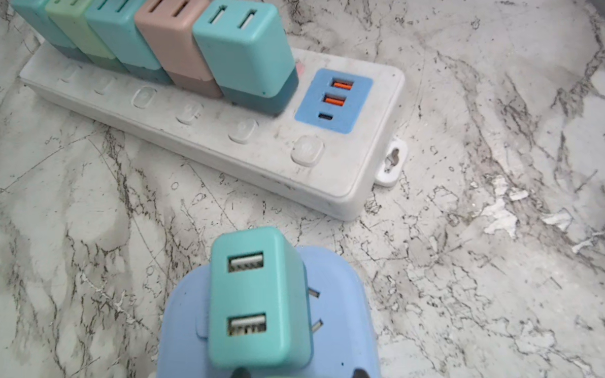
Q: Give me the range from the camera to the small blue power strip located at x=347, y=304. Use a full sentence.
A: The camera is separated from the small blue power strip located at x=347, y=304 by 11.6 centimetres.
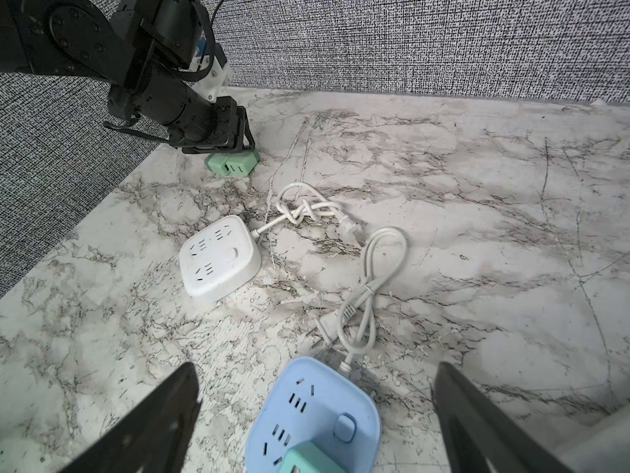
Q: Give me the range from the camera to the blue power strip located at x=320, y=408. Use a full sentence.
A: The camera is separated from the blue power strip located at x=320, y=408 by 22.9 centimetres.
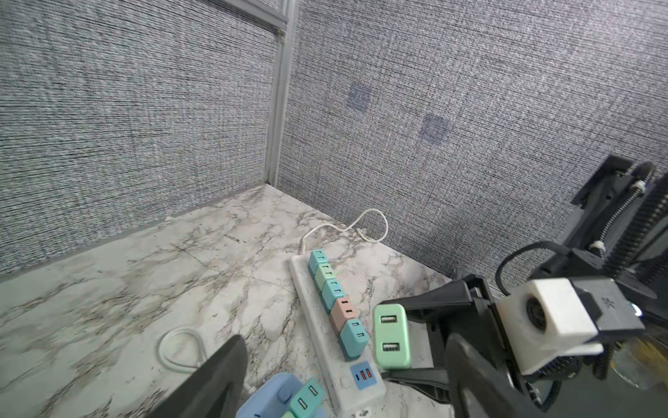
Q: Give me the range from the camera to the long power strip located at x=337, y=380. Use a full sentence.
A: The camera is separated from the long power strip located at x=337, y=380 by 33.9 centimetres.
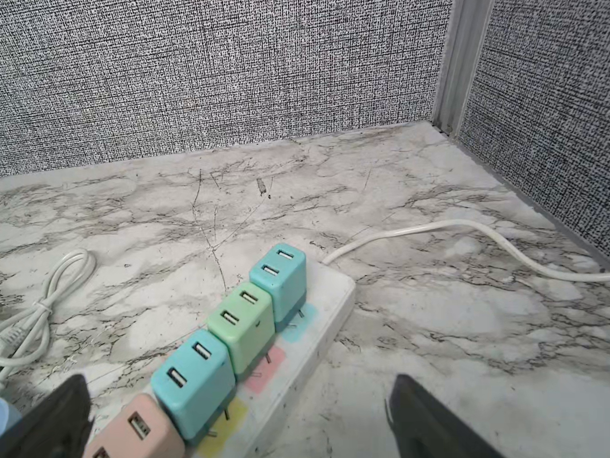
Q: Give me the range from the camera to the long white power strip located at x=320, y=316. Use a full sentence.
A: The camera is separated from the long white power strip located at x=320, y=316 by 24.1 centimetres.
